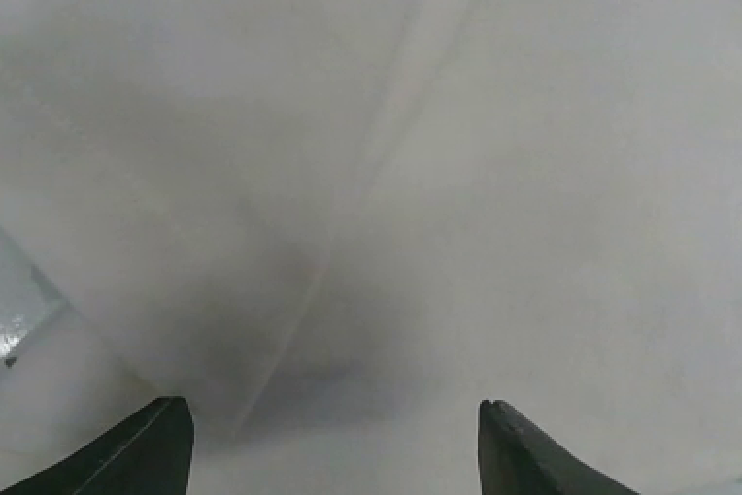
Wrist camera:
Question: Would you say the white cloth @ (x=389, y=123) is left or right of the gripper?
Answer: right

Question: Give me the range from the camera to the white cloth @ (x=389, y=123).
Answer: approx. 16.3 centimeters

